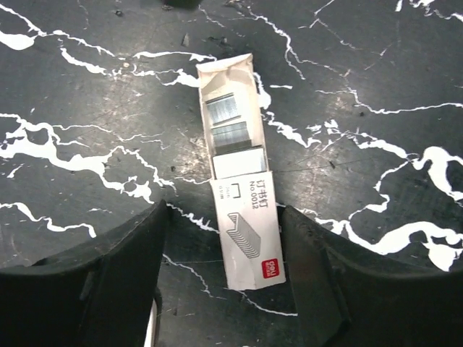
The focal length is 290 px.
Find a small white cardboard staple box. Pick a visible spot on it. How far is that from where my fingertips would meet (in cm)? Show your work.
Where the fingertips would meet: pixel (222, 211), depth ≈ 14.9 cm
Small white cardboard staple box: pixel (241, 182), depth ≈ 13.3 cm
Forward = object depth - fingertip depth = 13.3 - 14.9 = -1.6 cm
Right of the fingertips ≈ 0.9 cm
Down from the fingertips ≈ -1.6 cm
Straight-line distance = √(forward² + right² + down²) = √((-1.6)² + 0.9² + (-1.6)²) = 2.4 cm
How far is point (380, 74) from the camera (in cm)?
14.9
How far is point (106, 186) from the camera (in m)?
0.15
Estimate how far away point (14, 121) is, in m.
0.15
